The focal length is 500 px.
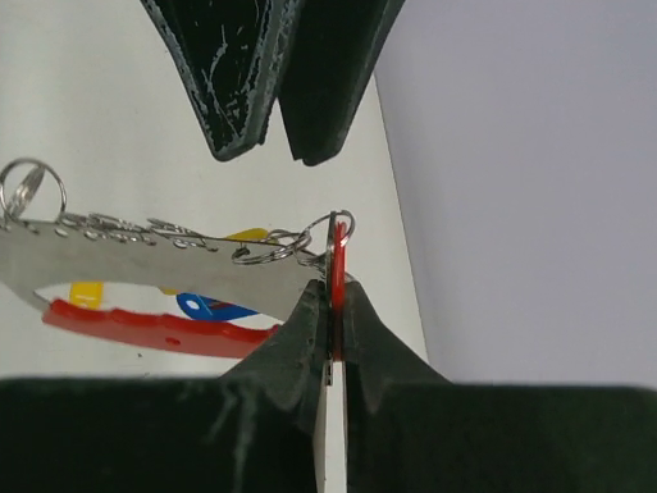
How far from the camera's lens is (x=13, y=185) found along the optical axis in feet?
1.180

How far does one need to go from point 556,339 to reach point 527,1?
1.669ft

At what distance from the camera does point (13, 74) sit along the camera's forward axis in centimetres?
38.1

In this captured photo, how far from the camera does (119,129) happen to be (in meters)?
0.441

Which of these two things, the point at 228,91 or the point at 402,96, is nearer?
the point at 228,91

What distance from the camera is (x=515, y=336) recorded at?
2.312ft

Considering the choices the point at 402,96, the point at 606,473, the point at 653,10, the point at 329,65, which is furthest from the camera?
the point at 402,96

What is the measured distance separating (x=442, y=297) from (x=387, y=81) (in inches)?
15.83

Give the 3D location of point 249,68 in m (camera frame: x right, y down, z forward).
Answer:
(-0.017, -0.039, 0.109)

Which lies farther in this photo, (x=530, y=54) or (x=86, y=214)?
(x=530, y=54)

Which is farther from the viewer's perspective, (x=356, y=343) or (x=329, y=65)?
(x=329, y=65)

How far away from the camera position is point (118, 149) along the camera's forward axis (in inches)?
17.16

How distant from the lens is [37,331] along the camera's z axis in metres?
0.348

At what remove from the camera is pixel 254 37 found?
106 millimetres

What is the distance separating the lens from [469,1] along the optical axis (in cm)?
80.6

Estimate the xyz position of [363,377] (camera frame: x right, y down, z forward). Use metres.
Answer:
(0.005, 0.020, 0.078)

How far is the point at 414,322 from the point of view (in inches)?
29.64

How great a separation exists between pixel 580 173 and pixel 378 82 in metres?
0.401

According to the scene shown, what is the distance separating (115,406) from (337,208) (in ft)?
2.117

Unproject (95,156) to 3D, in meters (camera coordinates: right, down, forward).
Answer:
(-0.194, -0.075, 0.417)

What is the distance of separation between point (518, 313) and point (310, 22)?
647mm

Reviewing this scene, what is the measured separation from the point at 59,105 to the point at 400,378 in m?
0.420

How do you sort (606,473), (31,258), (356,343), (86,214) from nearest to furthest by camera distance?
(606,473) < (356,343) < (31,258) < (86,214)
